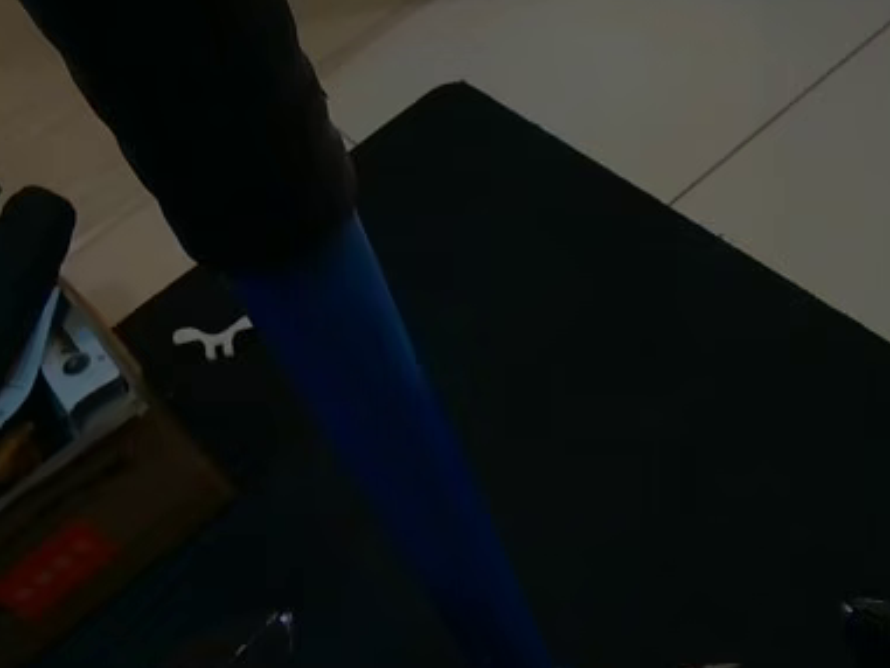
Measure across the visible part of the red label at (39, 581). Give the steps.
Physical size ≈ 8.9 cm
Edge pixels: (7, 608), (99, 533)
Apparent size = sqrt((99 - 7)^2 + (608 - 533)^2) = 119 px
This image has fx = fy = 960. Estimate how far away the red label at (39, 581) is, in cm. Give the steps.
Depth = focal length * physical size / apparent size = 960 * 8.9 / 119 = 71.8 cm
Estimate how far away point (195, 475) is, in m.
0.795
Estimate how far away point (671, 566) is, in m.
0.738
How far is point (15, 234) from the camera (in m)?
0.768
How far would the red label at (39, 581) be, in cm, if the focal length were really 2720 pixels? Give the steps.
Depth = focal length * physical size / apparent size = 2720 * 8.9 / 119 = 203.4 cm
